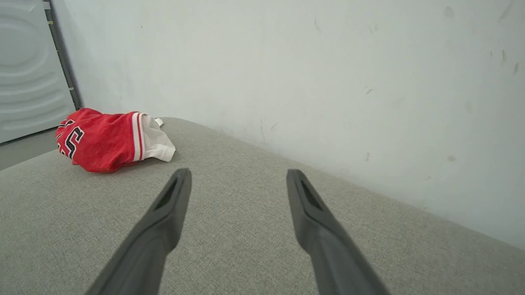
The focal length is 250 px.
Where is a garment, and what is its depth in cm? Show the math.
Pixel: (104, 140)
Opposite edges: (113, 172), (117, 113)
Apparent size = sqrt((117 - 113)**2 + (172 - 113)**2) = 59 px
True size ~ 10.0 cm
Depth = focal length * true size / apparent size = 250 * 10.0 / 59 = 42.4 cm
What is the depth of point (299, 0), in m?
0.47
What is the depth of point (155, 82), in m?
0.93
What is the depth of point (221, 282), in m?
0.24
